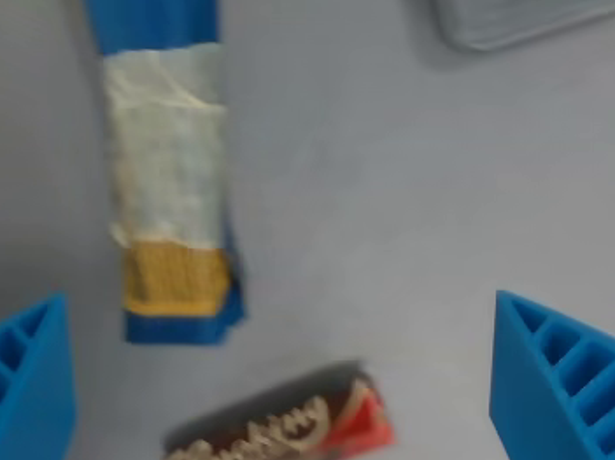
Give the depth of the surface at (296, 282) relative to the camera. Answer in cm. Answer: 33.7 cm.
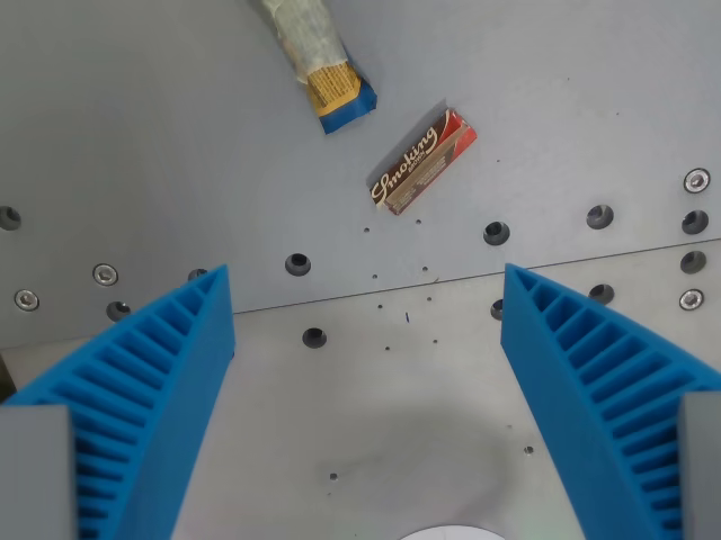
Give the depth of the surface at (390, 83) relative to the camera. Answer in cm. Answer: 42.9 cm.
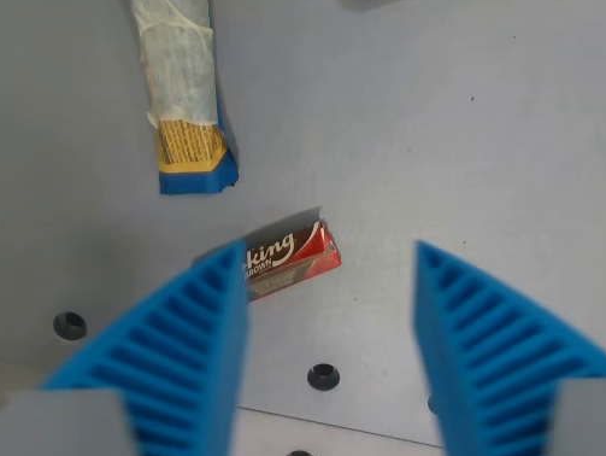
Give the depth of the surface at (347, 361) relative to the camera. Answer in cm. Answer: 40.2 cm.
